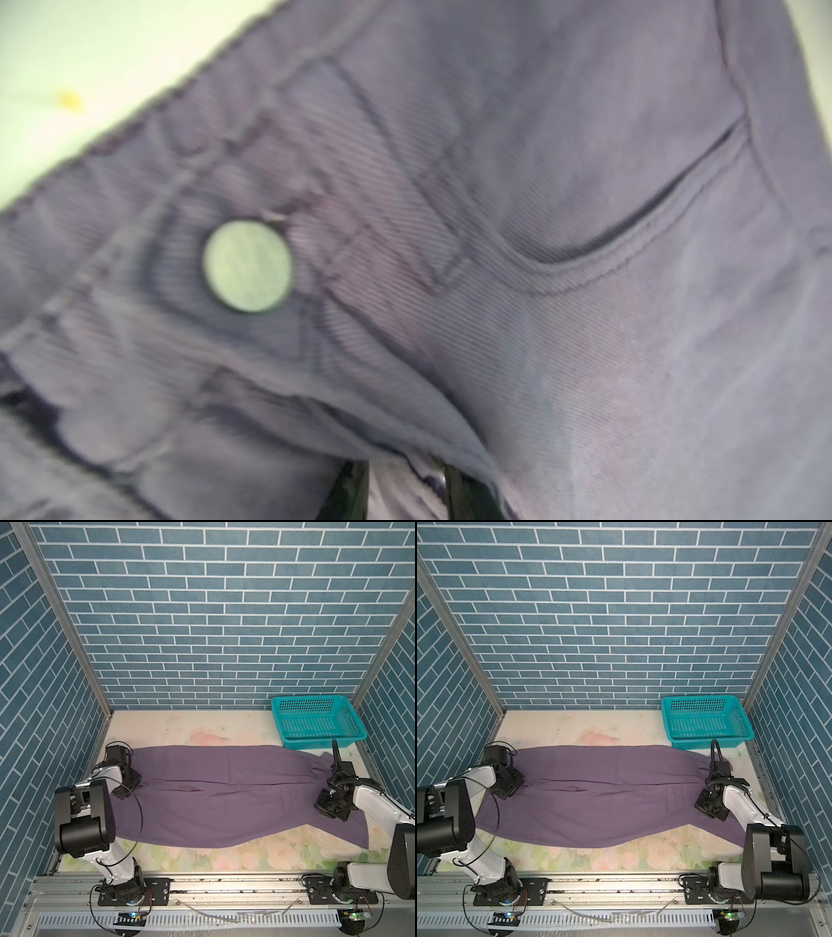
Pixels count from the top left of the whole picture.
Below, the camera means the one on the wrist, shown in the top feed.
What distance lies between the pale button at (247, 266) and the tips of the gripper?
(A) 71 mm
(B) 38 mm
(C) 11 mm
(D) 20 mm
(A) 71 mm
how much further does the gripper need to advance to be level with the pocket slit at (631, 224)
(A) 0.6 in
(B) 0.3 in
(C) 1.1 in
(C) 1.1 in
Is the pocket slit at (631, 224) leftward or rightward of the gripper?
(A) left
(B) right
(B) right
